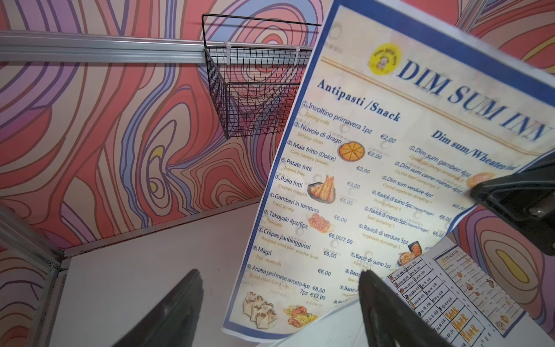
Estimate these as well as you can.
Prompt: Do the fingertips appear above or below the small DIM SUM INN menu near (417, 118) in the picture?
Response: Below

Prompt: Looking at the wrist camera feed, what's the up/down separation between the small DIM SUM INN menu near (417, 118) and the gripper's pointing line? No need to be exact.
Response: Up: 2 in

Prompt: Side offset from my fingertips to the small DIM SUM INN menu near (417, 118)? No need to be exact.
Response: Right: 4 in

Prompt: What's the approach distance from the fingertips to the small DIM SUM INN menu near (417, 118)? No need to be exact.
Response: 3 in

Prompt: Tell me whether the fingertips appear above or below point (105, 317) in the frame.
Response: Above

